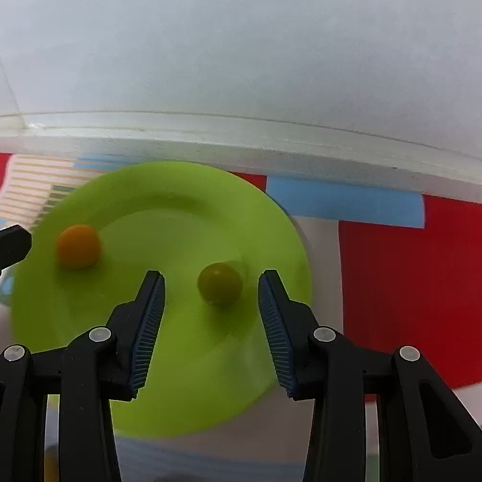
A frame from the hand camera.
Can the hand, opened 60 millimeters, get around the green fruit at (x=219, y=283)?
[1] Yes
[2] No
1
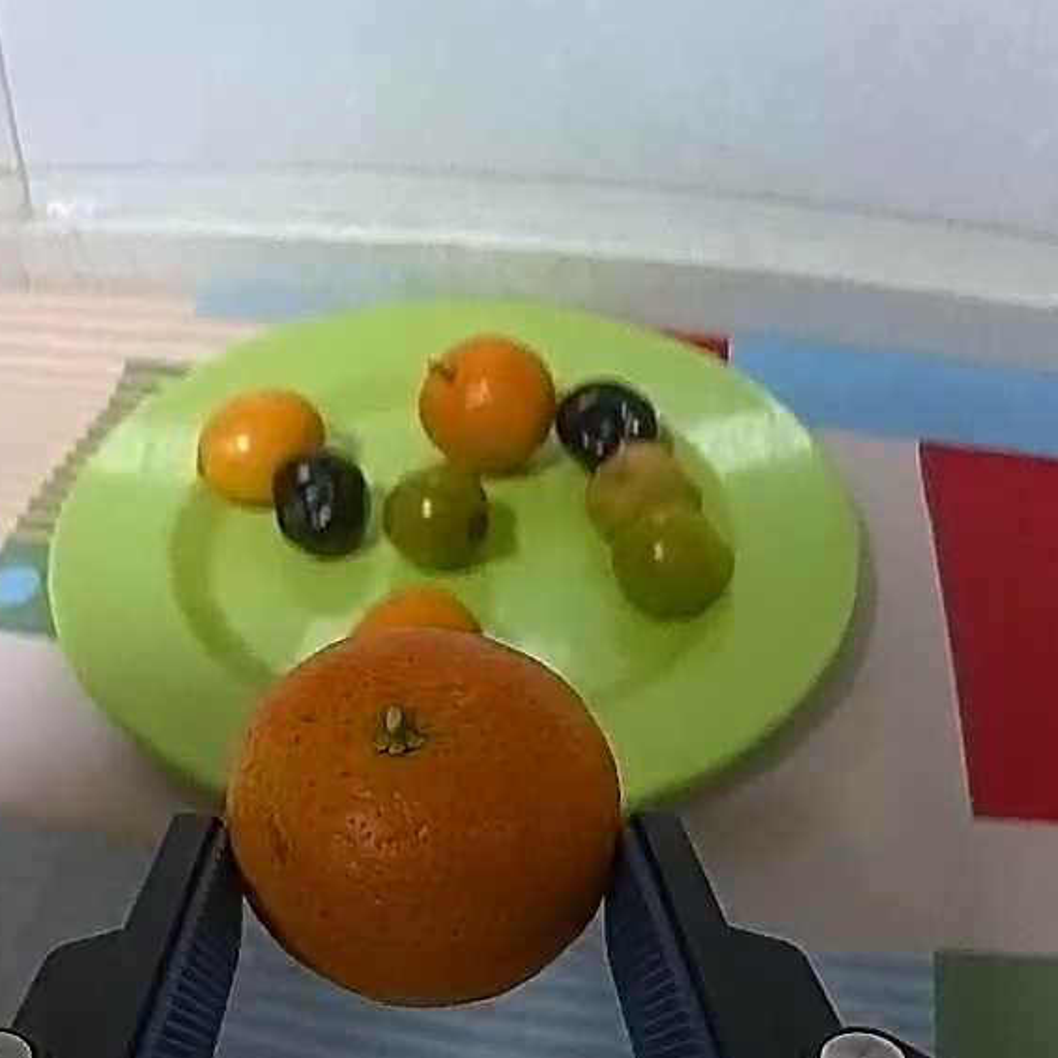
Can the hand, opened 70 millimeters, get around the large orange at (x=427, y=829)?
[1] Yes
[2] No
1
